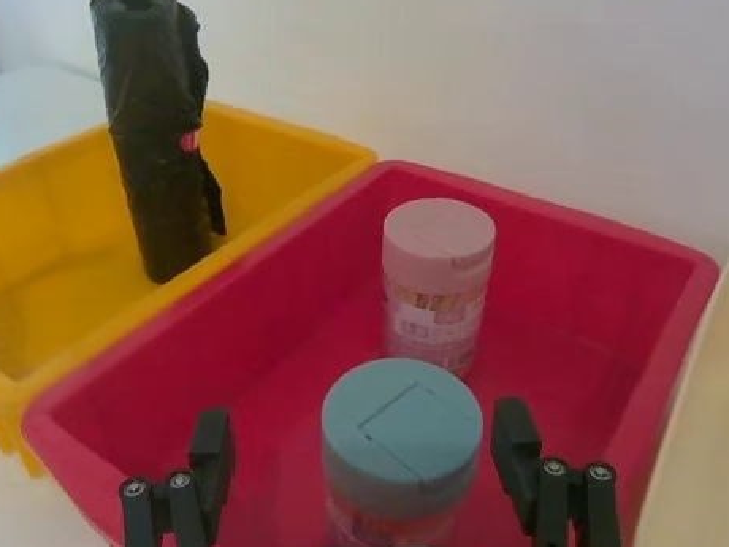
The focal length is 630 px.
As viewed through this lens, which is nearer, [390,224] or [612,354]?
[390,224]

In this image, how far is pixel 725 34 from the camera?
11.99 inches

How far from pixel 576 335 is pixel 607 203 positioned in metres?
0.102

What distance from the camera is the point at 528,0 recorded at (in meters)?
0.354

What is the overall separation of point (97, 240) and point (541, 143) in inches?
11.43

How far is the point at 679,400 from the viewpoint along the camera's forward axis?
20.3 centimetres

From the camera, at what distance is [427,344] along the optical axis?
0.947ft

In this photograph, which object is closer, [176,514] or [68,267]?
[176,514]

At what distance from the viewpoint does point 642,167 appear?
0.364 meters

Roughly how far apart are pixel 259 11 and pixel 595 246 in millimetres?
323

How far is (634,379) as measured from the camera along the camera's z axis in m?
0.312

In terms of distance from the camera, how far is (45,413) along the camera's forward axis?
8.08 inches

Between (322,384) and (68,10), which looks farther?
(68,10)

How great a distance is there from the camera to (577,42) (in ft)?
1.147

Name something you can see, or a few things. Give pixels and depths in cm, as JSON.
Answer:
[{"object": "garbage bag", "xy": [156, 143], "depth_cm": 31.6}, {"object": "blue-lidded jar", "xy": [401, 420], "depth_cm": 18.8}, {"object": "taller pink-lidded jar", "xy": [438, 278], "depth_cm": 26.4}]

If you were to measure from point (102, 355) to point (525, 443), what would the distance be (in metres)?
0.155

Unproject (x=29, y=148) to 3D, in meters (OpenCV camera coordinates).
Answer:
(-0.285, -0.106, 0.516)

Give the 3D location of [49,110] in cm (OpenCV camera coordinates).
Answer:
(-30.1, -15.6, 58.2)
